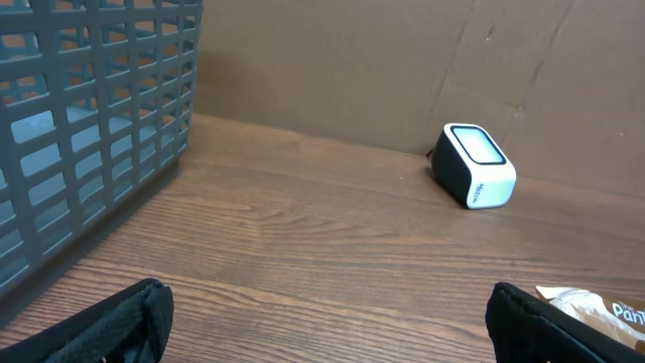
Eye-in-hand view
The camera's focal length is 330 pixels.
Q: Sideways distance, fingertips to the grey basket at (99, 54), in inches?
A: left: 6.0 inches
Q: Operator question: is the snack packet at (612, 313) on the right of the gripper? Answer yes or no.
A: yes
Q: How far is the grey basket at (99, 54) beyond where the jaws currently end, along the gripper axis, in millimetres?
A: 165 millimetres
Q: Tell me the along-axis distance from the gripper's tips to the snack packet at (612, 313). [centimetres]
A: 15.2 centimetres
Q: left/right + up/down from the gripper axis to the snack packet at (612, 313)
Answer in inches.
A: right: 10.8 inches and down: 6.9 inches
